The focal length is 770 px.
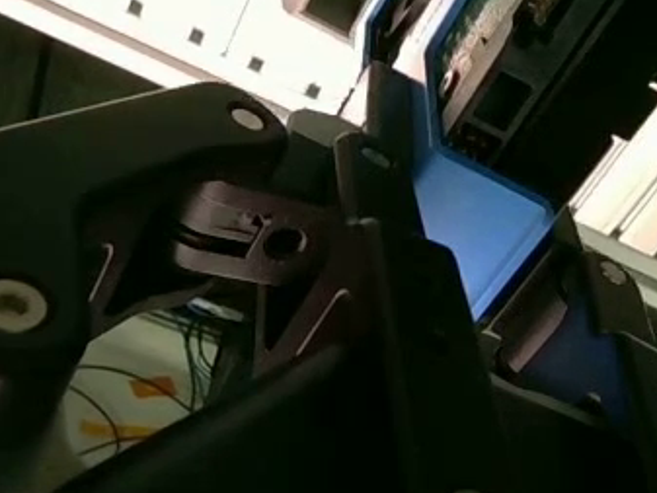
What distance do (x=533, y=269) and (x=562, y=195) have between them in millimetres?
14

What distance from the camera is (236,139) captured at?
0.10 meters

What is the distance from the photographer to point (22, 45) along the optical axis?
4.494 feet

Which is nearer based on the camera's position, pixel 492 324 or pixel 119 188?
pixel 119 188

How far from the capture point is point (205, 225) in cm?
10.6

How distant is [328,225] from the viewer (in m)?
0.11

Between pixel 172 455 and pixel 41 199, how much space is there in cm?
3.1

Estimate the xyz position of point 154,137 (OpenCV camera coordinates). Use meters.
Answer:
(-0.022, -0.014, 0.098)

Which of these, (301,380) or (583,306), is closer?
(301,380)

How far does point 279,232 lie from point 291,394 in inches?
1.42

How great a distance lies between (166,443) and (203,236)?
4.1 centimetres

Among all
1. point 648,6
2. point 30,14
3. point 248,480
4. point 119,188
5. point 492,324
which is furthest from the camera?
point 30,14

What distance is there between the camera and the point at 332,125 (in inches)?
5.06

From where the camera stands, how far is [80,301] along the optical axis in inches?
2.94

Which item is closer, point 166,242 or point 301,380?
point 301,380

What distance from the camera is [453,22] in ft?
0.51

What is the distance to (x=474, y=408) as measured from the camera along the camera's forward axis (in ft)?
0.26

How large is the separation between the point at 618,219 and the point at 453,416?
0.49 meters

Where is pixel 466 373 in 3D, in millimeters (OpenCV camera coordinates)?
(15, 13, 82)

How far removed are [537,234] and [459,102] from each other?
0.03 m

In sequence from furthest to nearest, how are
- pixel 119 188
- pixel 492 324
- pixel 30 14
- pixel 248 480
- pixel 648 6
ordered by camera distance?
1. pixel 30 14
2. pixel 492 324
3. pixel 648 6
4. pixel 119 188
5. pixel 248 480

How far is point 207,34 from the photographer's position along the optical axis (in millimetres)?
481

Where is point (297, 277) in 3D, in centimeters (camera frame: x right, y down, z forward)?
(-0.4, 0.4, 11.3)
